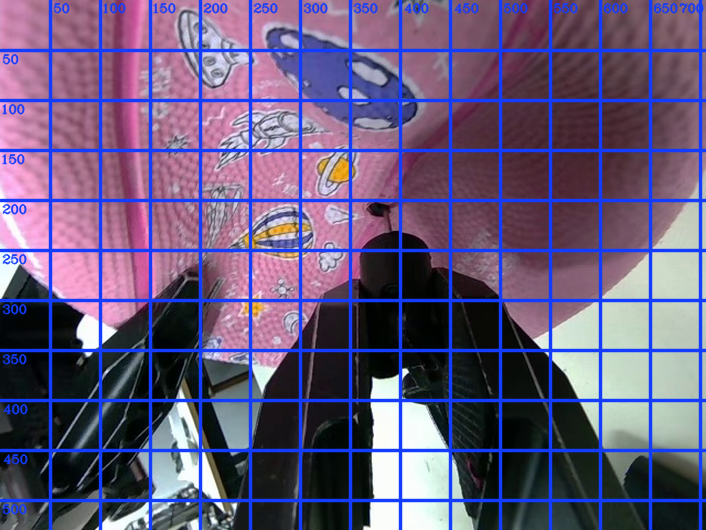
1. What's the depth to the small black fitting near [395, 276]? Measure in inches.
The depth of the small black fitting near [395, 276] is 3.6 inches.
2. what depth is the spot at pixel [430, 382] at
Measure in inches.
Seen from the camera, the spot at pixel [430, 382] lies at a depth of 3.4 inches.
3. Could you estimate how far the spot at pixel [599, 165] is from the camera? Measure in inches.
In this image, the depth of the spot at pixel [599, 165] is roughly 2.9 inches.
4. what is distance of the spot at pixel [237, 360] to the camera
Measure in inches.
Along the camera's viewing axis, the spot at pixel [237, 360] is 6.2 inches out.
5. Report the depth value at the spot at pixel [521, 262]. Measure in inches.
The camera sees the spot at pixel [521, 262] at a depth of 4.3 inches.
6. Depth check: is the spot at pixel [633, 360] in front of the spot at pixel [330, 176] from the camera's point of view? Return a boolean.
False
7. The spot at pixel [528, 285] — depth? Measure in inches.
The estimated depth of the spot at pixel [528, 285] from the camera is 4.4 inches.
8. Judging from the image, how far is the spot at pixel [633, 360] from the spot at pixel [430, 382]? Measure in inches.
The estimated distance from the spot at pixel [430, 382] to the spot at pixel [633, 360] is 4.3 inches.
